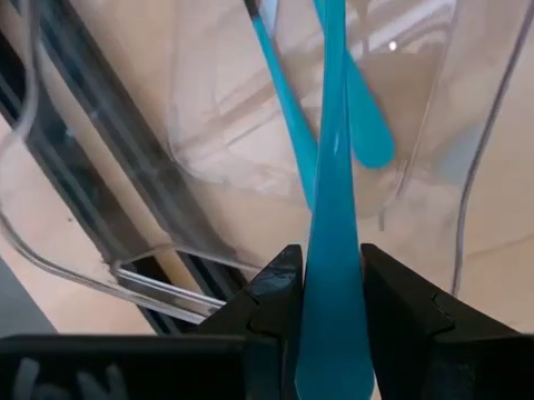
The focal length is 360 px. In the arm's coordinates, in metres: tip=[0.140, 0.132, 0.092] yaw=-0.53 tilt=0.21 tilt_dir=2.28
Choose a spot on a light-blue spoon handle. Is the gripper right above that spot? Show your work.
Light-blue spoon handle: pixel (329, 167)
Going straight down, the gripper lands at: (324, 265)
Offset right in the picture ≈ 0.001 m
Offset up in the picture ≈ 0.032 m
Picture right, in the arm's axes = (cos(yaw), sin(yaw)) = (cos(-0.53), sin(-0.53)) = (0.863, -0.506)
Picture up, in the arm's axes = (-sin(yaw), cos(yaw)) = (0.506, 0.863)
Move = offset right · picture right + offset up · picture up = 0.001 · (0.863, -0.506) + 0.032 · (0.506, 0.863) = (0.017, 0.027) m
New position = tip + move = (0.140, 0.132) + (0.017, 0.027) = (0.157, 0.159) m
Length of the move = √(0.017² + 0.027²) = 0.032 m
Lined up (within 0.02 m)? 0.032 ≥ 0.02, so no
